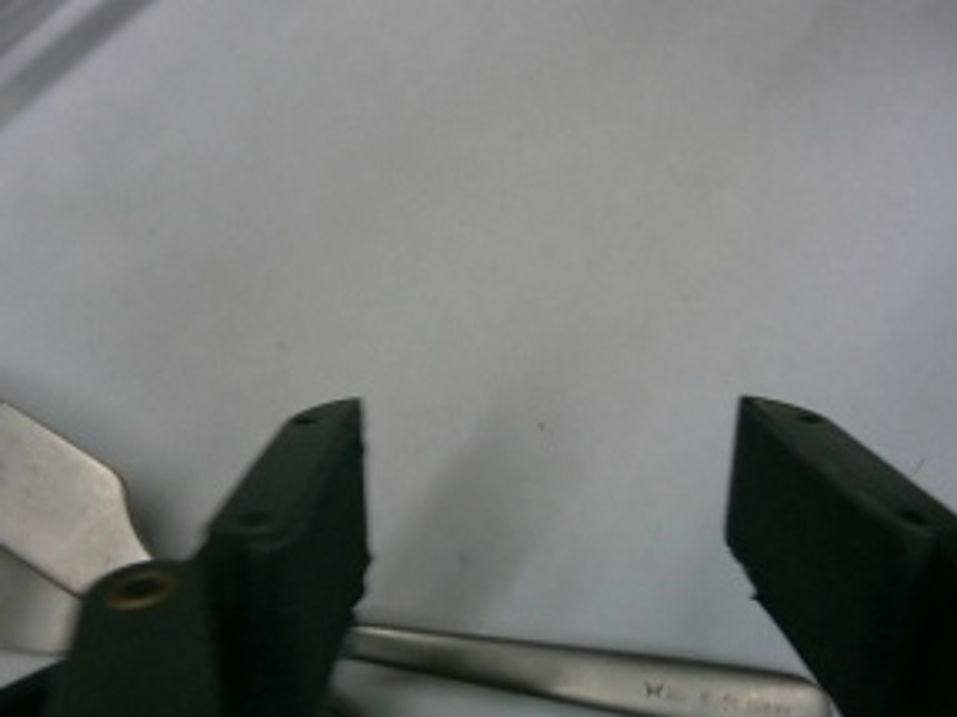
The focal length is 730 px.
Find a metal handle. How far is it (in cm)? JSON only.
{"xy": [735, 701], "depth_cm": 14.0}
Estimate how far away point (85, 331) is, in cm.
14.3
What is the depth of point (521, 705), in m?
0.135
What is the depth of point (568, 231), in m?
0.163
